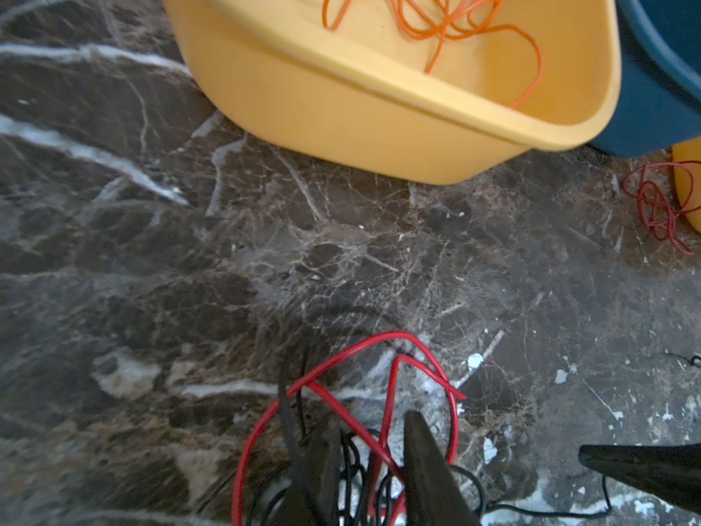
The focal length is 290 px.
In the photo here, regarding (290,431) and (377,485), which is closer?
(290,431)

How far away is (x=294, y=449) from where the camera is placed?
8.6 cm

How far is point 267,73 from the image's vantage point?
0.076 meters

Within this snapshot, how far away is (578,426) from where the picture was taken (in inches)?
6.29

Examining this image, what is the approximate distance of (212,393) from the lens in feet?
0.340

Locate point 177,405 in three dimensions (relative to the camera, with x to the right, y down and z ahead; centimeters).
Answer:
(-5.6, 4.3, 10.0)

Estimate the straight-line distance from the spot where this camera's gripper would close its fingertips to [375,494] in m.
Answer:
0.041

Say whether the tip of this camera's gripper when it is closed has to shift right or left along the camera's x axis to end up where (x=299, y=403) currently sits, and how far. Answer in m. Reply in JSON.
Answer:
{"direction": "left", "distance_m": 0.025}

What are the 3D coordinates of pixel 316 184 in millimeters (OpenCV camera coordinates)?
(-14, -31, 127)

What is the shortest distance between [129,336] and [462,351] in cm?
13.3

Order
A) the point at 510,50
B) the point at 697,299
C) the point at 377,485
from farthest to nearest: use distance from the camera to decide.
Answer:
the point at 697,299 > the point at 510,50 > the point at 377,485

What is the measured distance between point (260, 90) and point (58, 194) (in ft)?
0.234

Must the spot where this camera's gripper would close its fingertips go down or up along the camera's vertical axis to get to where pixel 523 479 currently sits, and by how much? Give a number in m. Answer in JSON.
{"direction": "down", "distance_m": 0.051}

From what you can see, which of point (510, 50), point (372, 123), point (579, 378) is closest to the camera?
point (372, 123)

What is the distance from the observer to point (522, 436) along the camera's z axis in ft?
0.477

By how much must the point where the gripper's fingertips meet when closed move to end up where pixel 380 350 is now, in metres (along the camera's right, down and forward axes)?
(0.008, -0.015, 0.032)

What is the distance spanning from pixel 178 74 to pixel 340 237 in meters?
0.083

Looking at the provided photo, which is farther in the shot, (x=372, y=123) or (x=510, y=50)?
(x=510, y=50)

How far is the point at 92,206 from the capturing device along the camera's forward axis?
100 millimetres

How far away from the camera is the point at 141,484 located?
0.094 m

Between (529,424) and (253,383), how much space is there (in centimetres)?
13.9

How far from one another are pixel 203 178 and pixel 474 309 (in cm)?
13.2

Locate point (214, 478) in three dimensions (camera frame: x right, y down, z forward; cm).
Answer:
(-4.4, 6.6, 10.1)

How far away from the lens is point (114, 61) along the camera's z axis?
10.9cm

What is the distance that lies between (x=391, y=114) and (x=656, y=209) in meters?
0.276

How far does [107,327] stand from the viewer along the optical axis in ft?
0.319

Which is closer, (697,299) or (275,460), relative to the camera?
(275,460)
